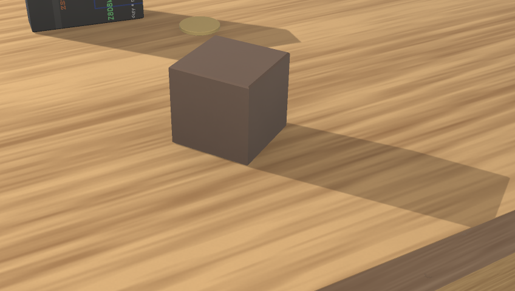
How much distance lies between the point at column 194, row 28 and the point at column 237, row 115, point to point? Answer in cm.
12
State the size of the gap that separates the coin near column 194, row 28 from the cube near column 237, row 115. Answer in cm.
7
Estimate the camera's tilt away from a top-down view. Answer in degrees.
57
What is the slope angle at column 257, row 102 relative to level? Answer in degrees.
90
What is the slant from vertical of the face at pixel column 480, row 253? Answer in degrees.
0
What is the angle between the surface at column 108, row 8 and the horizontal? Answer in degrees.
90
